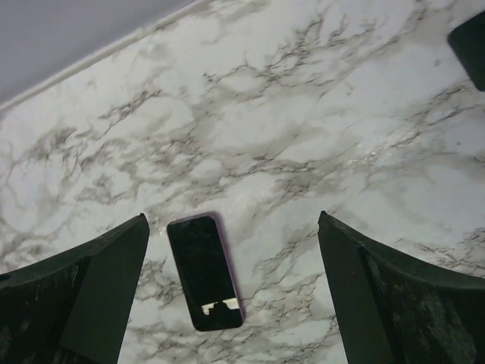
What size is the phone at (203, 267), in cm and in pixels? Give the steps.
Physical size ≈ 14.4 cm
Edges: (190, 217), (220, 329)
Apparent size = √((220 - 190)² + (329 - 217)²) = 116 px
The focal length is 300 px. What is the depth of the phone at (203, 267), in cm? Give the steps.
Depth = focal length × physical size / apparent size = 300 × 14.4 / 116 = 37.2 cm
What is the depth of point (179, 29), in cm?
36.9
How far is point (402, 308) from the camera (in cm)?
7.1
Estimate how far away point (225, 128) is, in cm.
36.1
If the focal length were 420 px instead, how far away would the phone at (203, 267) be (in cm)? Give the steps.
Depth = focal length × physical size / apparent size = 420 × 14.4 / 116 = 52.1 cm
